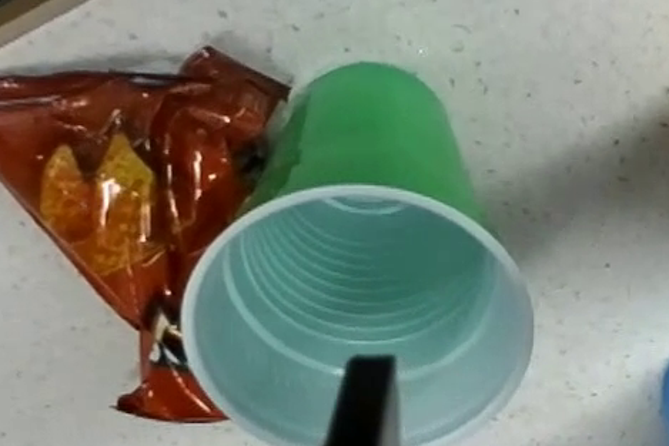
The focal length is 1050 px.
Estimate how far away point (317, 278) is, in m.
0.332
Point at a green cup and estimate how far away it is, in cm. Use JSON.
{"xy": [355, 268], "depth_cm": 34.2}
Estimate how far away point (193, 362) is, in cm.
26.3
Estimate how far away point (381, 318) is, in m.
0.324
